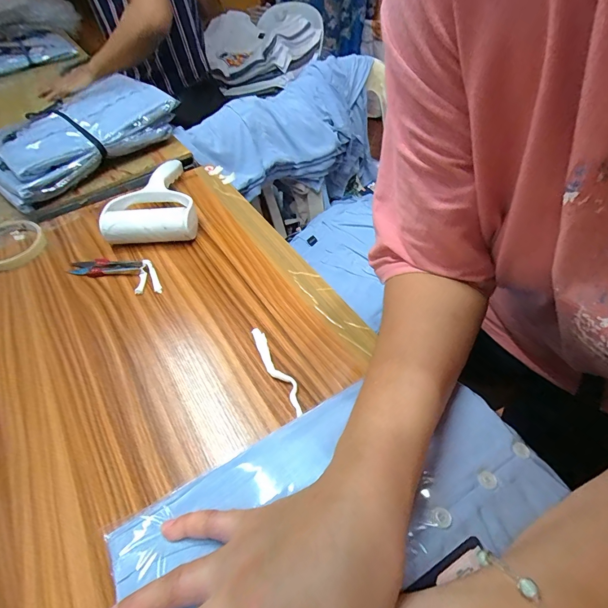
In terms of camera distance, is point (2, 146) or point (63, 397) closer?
point (63, 397)

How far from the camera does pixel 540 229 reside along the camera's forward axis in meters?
0.210

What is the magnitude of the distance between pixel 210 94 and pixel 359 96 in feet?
1.513

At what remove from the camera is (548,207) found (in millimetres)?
196

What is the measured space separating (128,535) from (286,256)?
0.319 m

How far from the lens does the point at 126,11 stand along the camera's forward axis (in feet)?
2.410

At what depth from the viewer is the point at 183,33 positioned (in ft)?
2.651

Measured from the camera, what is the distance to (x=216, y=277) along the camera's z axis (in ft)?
1.421

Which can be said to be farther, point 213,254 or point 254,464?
point 213,254

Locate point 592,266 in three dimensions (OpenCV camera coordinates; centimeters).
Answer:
(16.4, -2.1, 20.0)

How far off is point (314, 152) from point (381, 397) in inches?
35.55

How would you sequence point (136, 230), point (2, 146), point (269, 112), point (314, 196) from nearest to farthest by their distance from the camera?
point (136, 230) → point (2, 146) → point (269, 112) → point (314, 196)

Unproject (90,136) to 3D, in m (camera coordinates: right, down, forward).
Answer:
(-0.320, -0.251, 0.530)

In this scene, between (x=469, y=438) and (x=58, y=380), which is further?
(x=58, y=380)

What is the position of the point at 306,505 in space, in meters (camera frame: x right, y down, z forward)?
(0.002, 0.104, 0.182)

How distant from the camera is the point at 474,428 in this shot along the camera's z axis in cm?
23.9

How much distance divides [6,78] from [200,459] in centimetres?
102.2

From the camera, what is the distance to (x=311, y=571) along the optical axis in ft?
0.497

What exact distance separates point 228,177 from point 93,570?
0.496 m

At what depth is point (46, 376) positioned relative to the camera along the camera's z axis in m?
0.351

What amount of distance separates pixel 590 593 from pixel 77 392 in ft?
1.290

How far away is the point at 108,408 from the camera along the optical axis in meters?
0.330

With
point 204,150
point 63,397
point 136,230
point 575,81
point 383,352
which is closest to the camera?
point 575,81
